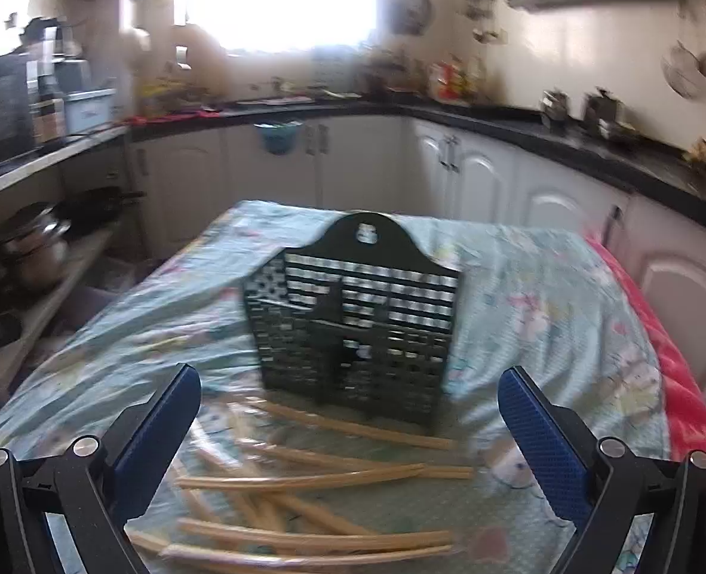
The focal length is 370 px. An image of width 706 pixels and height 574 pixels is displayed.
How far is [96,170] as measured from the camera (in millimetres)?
1304

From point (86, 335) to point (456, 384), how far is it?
0.462m

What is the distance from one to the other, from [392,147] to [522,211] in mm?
869

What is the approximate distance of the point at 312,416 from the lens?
313 mm

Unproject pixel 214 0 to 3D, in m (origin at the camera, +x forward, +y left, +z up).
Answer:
(1.500, 0.788, 1.612)

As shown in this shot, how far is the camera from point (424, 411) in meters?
0.295

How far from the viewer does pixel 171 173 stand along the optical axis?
4.635 ft

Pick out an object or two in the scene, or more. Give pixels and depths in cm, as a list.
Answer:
- rack (353, 330): 27.2 cm

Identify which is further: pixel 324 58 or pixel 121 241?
pixel 324 58

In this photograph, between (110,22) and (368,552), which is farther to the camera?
(110,22)

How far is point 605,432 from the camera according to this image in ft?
0.875

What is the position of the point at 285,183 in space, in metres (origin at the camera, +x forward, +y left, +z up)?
(1.565, 0.298, 0.459)

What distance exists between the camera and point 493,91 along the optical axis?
164.7cm

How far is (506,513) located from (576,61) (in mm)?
1564

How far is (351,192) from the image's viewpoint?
5.474 ft

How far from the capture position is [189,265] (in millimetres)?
569

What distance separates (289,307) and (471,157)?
1.031 m

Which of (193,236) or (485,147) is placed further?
(193,236)
